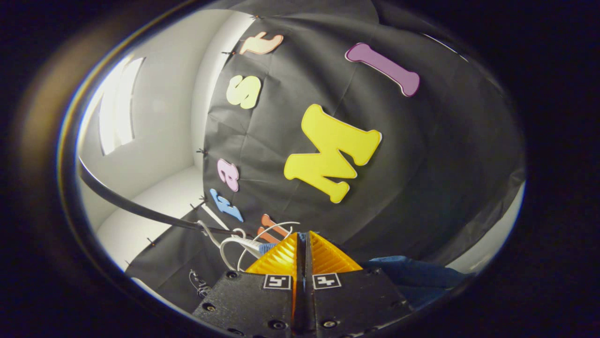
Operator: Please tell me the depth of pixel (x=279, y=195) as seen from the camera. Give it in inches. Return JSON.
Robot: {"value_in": 27.8}
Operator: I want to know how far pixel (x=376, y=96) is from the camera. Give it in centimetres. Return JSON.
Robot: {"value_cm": 38.8}
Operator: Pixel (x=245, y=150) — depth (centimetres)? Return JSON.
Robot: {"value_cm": 74.9}
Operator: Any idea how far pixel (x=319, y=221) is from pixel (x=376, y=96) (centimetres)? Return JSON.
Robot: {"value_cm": 62.1}
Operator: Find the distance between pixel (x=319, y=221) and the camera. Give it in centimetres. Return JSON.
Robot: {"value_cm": 65.6}
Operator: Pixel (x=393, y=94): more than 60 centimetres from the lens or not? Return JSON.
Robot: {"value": false}
